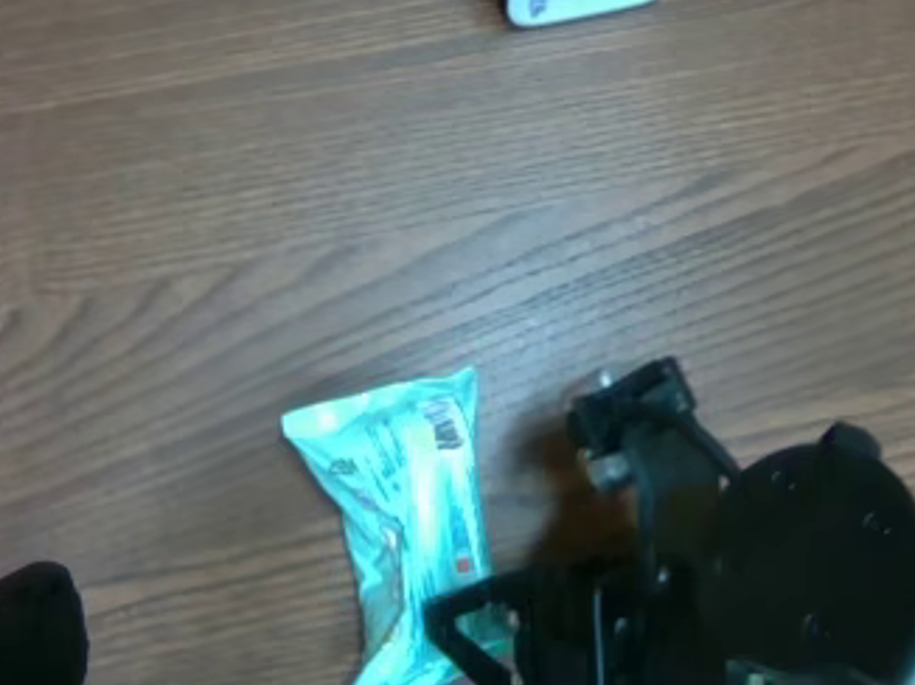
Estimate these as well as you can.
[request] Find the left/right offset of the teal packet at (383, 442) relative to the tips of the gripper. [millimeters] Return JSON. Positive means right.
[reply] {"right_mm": -67}
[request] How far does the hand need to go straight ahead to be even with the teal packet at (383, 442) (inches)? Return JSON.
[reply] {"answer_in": 9.5}
